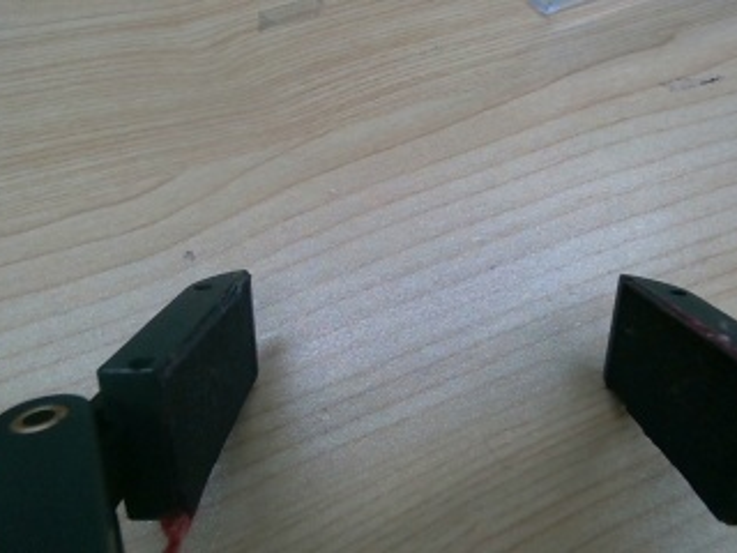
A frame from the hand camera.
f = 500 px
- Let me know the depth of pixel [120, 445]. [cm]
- 6.7 cm.
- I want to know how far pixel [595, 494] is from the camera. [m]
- 0.128 m.
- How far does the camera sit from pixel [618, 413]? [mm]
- 123 mm.
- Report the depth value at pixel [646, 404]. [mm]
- 93 mm.
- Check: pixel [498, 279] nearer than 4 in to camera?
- Nope.
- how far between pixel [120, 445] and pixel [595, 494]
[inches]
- 4.6 in.
